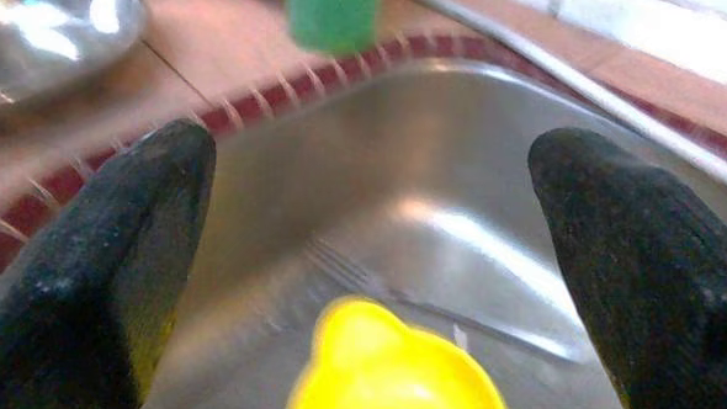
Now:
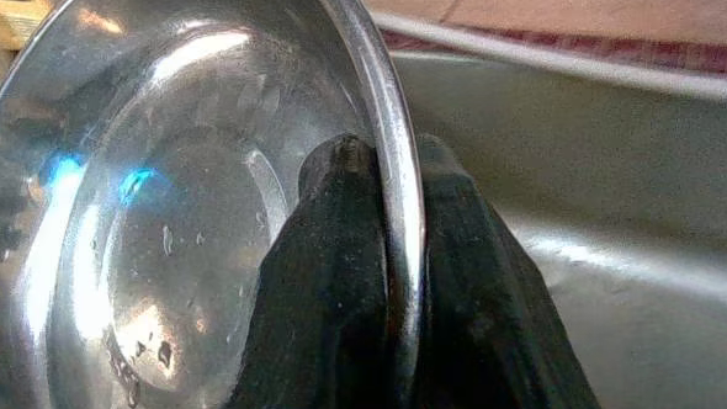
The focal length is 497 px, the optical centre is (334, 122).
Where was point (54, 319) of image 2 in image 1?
hidden
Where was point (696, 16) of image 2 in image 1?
out of view
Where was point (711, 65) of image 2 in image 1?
out of view
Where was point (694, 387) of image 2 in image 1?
out of view
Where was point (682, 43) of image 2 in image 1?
out of view
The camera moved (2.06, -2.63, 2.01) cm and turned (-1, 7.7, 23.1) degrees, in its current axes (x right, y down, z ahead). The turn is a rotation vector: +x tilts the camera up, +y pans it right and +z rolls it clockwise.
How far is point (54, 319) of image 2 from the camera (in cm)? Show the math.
Same point in image 1: hidden, so can't triangulate
Depth by eye: about 16.6 cm
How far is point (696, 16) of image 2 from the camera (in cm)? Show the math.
Same point in image 1: out of view, so can't triangulate
Depth by eye: about 26.2 cm
